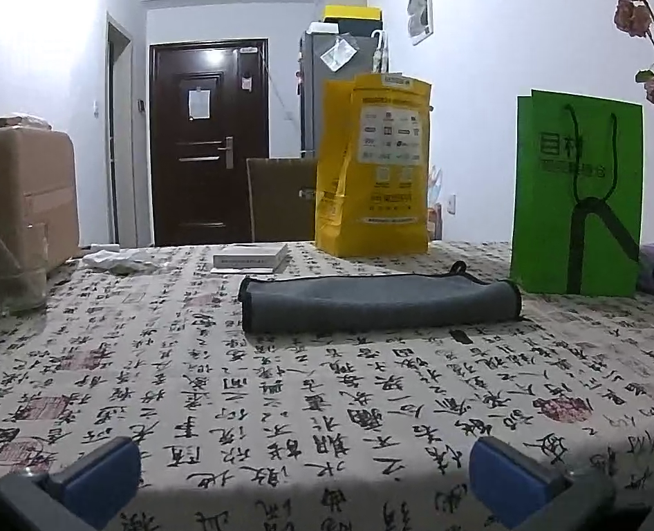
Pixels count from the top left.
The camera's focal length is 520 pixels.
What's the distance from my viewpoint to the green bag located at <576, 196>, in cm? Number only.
63.5

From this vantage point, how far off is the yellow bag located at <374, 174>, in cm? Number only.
84.6

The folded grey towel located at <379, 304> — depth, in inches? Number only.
20.1

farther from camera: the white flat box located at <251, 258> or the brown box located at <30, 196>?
white flat box

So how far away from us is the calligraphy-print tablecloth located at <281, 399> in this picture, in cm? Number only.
35.7

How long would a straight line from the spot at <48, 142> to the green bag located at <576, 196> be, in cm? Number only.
78.4

